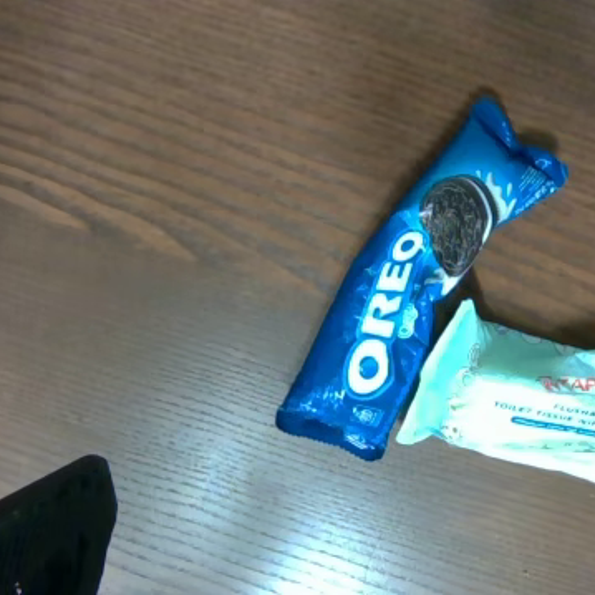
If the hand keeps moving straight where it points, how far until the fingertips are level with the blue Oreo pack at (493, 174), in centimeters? 19.2 centimeters
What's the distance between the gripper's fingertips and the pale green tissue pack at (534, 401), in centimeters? 18.6 centimeters
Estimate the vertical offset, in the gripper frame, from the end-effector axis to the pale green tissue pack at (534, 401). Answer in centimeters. 8.9 centimeters down
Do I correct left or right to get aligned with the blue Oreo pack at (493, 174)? right
